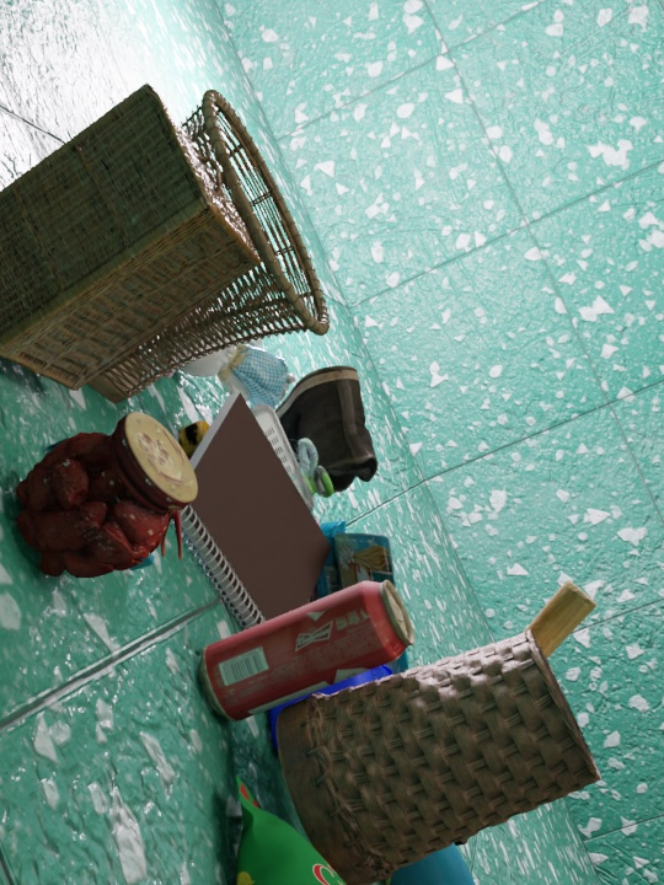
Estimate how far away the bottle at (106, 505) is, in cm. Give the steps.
Edge pixels: (14, 494), (197, 494)
Actual size ≈ 12.0 cm
Apparent size = 197 − 14 = 183 px
Focal length ≈ 1130 px
Distance = focal length × actual size / apparent size = 1130 × 12.0 / 183 = 74.1 cm
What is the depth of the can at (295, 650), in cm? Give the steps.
Edge pixels: (204, 690), (405, 608)
Actual size ≈ 17.5 cm
Apparent size = √((405 − 204)² + (690 − 608)²) = 217 px
Distance = focal length × actual size / apparent size = 1130 × 17.5 / 217 = 91.1 cm
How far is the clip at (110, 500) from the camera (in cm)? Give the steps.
Edge pixels: (58, 441), (153, 563)
Actual size ≈ 11.7 cm
Apparent size = √((153 − 58)² + (563 − 441)²) = 155 px
Distance = focal length × actual size / apparent size = 1130 × 11.7 / 155 = 85.3 cm
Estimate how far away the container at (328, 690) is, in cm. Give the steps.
Edge pixels: (271, 746), (388, 665)
Actual size ≈ 13.0 cm
Apparent size = √((388 − 271)² + (746 − 665)²) = 142 px
Distance = focal length × actual size / apparent size = 1130 × 13.0 / 142 = 103.5 cm
